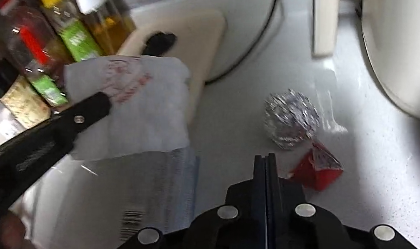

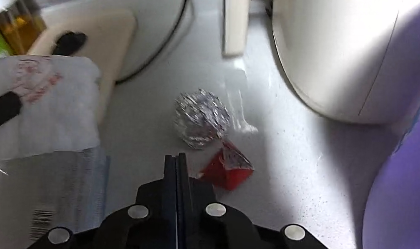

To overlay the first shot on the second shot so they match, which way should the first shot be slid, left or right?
left
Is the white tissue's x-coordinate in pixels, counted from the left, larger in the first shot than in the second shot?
yes
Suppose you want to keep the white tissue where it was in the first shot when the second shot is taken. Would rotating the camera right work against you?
yes
